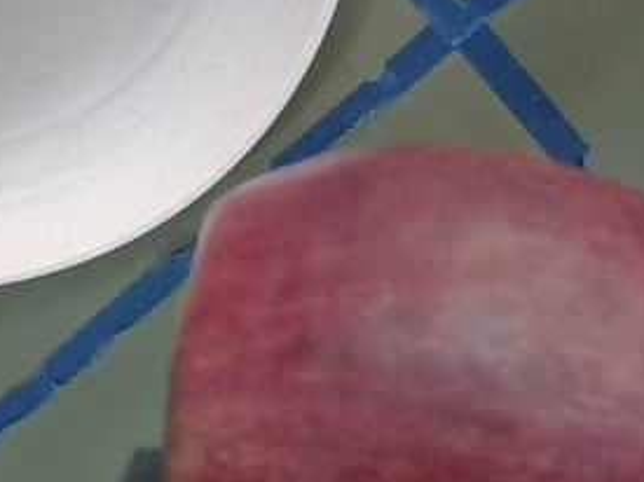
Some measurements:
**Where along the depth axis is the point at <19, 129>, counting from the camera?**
26.7 cm

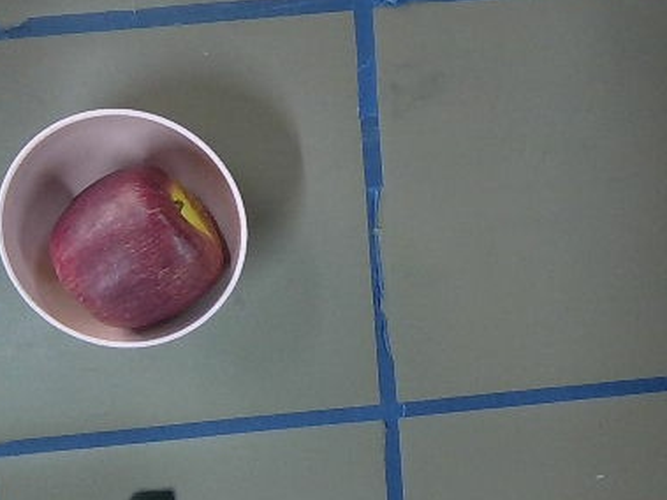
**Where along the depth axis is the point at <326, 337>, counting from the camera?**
47.2 cm

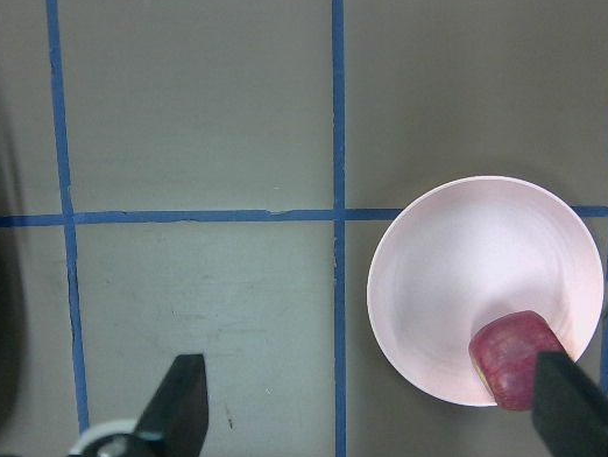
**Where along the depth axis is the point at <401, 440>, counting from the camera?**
49.5 cm

